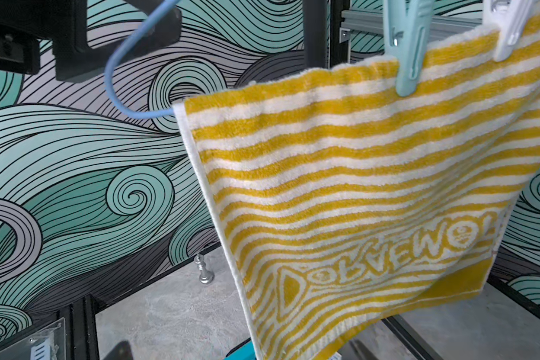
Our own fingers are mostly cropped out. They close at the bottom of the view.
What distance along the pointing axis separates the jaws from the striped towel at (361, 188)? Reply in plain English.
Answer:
That'd be 12.3 centimetres.
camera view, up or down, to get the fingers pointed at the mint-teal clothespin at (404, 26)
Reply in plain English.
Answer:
Nudge it up.
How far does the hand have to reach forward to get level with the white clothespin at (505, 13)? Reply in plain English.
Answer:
About 14.1 centimetres along the axis.
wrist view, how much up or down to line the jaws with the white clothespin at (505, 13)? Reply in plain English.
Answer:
Nudge it 9.9 centimetres up.
